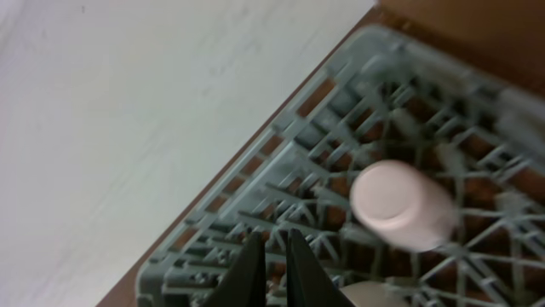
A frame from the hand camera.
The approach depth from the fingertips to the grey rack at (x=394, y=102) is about 26.6cm.
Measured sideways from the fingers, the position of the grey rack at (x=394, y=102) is 15.3cm to the right.
